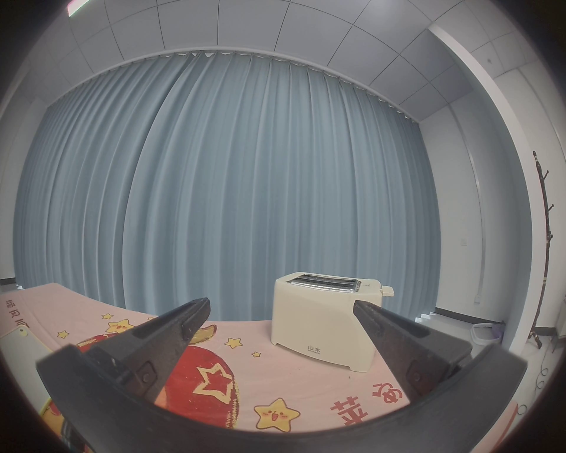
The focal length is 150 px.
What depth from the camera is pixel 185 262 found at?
77.2 cm

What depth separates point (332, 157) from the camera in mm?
1045

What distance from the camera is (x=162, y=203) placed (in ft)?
2.521

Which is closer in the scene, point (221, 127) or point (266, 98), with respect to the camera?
point (221, 127)

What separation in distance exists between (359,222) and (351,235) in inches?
4.52

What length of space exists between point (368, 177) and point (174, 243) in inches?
57.46

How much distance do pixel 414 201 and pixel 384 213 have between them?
504mm

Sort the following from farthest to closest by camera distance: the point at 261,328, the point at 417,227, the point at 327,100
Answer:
the point at 417,227 > the point at 327,100 > the point at 261,328

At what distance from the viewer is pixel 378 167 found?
3.770ft

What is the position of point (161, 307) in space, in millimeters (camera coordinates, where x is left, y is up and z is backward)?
(742, -492, -718)

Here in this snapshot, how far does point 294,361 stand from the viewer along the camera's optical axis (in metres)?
0.246

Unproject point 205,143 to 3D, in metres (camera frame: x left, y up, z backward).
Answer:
(0.504, 0.538, -0.850)

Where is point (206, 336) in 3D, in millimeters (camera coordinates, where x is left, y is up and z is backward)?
(188, -266, -302)

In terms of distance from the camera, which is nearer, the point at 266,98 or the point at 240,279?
the point at 240,279

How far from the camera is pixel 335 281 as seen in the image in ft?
1.071

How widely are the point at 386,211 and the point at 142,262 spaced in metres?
1.802

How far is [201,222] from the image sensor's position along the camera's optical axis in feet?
2.700

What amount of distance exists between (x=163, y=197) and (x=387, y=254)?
1679mm

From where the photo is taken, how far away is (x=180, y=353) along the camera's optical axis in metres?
0.056

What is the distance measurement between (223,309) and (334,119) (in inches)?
63.78

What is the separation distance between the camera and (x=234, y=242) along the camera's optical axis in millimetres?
857

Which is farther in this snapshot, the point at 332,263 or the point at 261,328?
the point at 332,263

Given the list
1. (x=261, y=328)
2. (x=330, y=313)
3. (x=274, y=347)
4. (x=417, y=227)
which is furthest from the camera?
(x=417, y=227)
